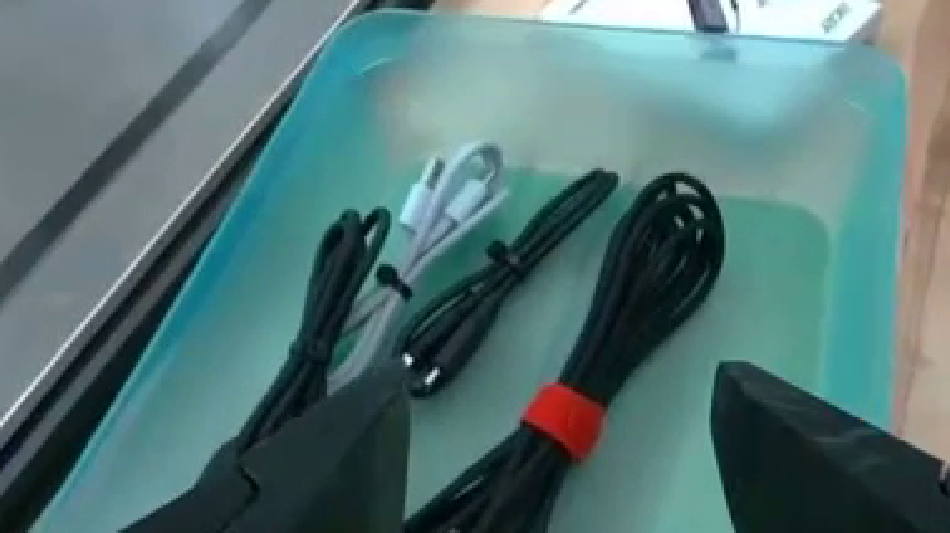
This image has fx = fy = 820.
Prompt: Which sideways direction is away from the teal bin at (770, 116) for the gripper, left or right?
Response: left

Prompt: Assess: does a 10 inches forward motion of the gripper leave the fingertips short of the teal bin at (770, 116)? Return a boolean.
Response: false

